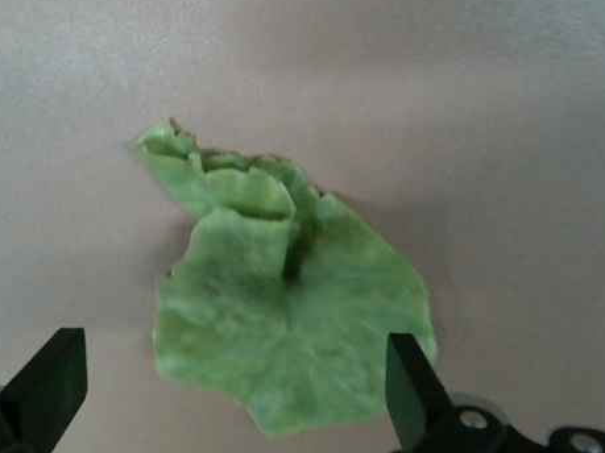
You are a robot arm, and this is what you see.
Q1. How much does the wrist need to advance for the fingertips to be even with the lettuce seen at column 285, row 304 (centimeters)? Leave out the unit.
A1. 4.4

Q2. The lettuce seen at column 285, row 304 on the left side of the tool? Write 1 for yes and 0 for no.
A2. 0

